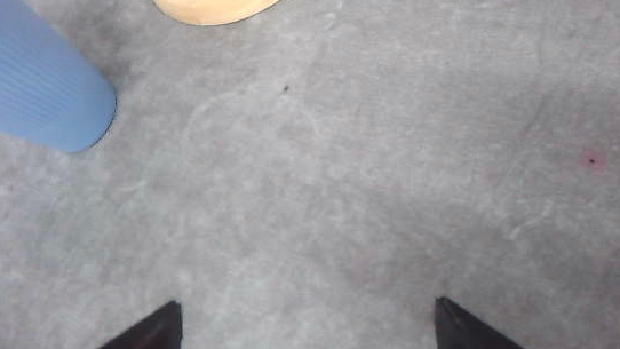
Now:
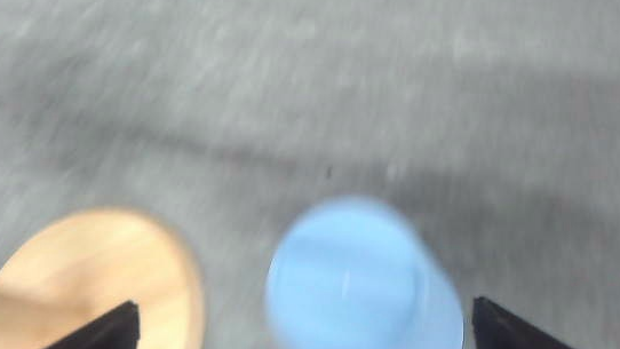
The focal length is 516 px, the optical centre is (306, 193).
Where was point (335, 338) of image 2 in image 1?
out of view
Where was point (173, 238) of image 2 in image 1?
out of view
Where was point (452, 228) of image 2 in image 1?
out of view
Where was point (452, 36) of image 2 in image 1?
out of view
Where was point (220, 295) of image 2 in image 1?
out of view
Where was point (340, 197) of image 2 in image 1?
out of view
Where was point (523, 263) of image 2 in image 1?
out of view
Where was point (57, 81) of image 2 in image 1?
out of view
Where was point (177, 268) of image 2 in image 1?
out of view
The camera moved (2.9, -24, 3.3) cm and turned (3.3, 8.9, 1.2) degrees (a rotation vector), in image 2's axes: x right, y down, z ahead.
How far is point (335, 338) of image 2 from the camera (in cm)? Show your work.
In image 1: out of view, so can't triangulate
Estimated depth: about 17.0 cm
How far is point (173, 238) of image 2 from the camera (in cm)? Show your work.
In image 1: out of view, so can't triangulate
Estimated depth: about 31.6 cm
